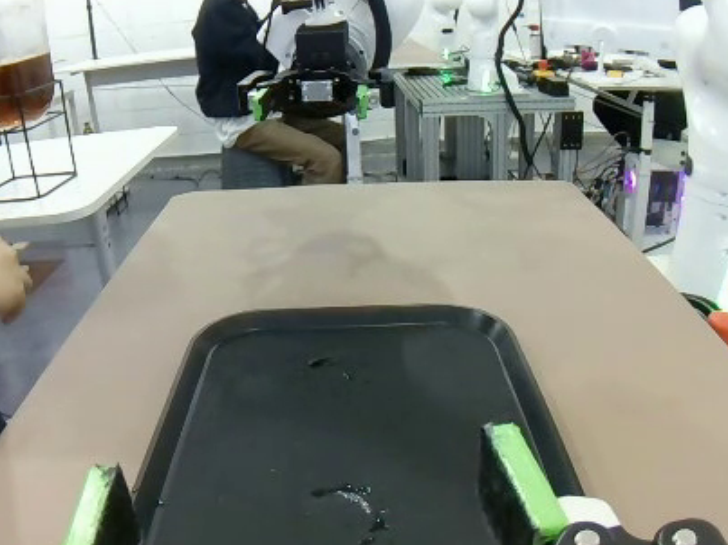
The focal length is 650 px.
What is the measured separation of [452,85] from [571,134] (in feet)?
1.79

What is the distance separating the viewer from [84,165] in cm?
108.1

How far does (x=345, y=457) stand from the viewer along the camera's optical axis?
41.5cm

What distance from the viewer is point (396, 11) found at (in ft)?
2.39

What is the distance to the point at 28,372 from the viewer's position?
205.2cm

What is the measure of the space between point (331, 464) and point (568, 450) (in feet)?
0.52

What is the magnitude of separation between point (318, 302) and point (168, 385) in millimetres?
177

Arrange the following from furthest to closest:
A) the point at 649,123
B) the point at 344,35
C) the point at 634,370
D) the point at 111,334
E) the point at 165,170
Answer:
1. the point at 165,170
2. the point at 649,123
3. the point at 344,35
4. the point at 111,334
5. the point at 634,370

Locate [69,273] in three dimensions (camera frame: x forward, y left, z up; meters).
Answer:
(2.804, 1.362, 0.000)

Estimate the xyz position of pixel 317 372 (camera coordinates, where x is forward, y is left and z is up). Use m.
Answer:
(0.504, 0.036, -0.079)

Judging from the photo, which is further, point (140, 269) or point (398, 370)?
point (140, 269)

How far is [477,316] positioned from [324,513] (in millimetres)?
243

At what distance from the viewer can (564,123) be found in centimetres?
242.7

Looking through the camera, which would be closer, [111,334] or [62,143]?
[111,334]

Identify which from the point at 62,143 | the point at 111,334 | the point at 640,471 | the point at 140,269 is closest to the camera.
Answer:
the point at 640,471

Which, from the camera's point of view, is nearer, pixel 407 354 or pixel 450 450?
pixel 450 450

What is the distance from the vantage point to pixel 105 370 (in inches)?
19.90

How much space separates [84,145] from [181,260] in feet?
2.23

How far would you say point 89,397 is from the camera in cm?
46.9

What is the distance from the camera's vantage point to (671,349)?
52.1 cm

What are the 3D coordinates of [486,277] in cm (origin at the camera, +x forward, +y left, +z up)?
(65.4, -12.6, -0.4)

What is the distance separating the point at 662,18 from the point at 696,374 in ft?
7.05

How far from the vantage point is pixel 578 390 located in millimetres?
475
